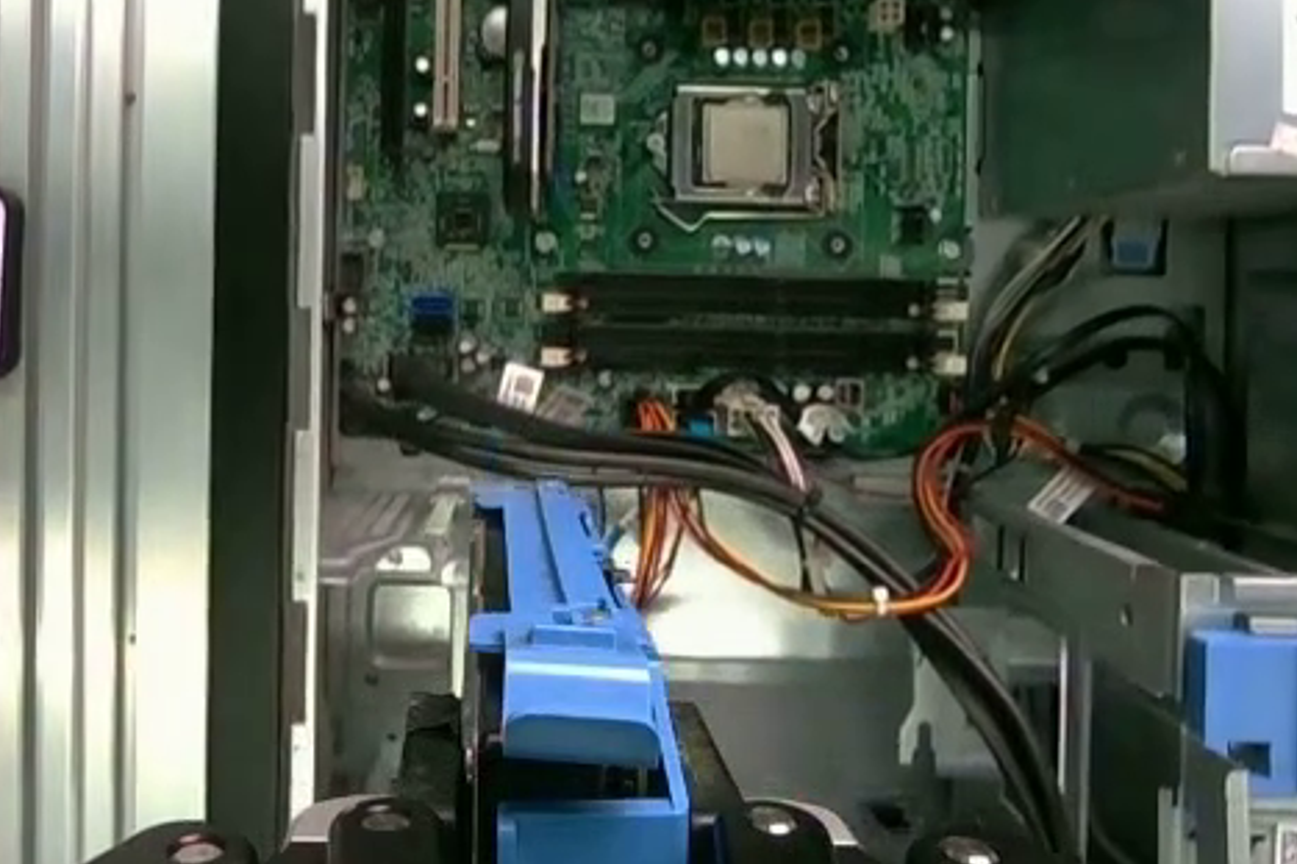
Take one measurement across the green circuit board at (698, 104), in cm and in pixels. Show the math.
Actual size ≈ 24.4 cm
Endpoints: (343, 101), (968, 108)
Size in the image = √((968 − 343)² + (108 − 101)²) = 625 px
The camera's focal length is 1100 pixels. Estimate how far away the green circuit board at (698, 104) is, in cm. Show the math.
Distance from the camera = focal length × actual size ÷ size in the image = 1100 × 24.4 ÷ 625 = 42.9 cm
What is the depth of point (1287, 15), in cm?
28.3
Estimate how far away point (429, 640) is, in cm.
44.7
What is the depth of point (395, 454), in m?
0.44
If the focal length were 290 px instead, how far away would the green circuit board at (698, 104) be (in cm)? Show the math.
Distance from the camera = focal length × actual size ÷ size in the image = 290 × 24.4 ÷ 625 = 11.3 cm
